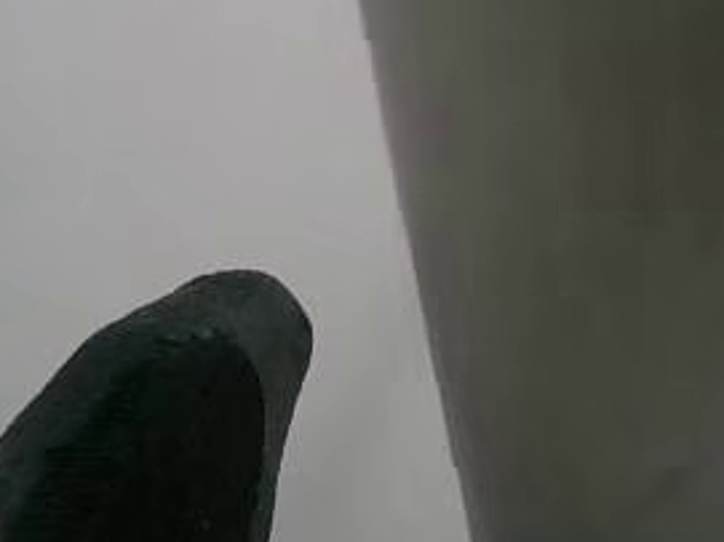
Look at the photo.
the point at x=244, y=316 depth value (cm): 9.4
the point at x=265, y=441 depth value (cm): 9.3
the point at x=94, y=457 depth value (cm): 7.5
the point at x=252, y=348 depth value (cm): 9.2
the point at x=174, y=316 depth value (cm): 9.1
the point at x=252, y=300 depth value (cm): 9.7
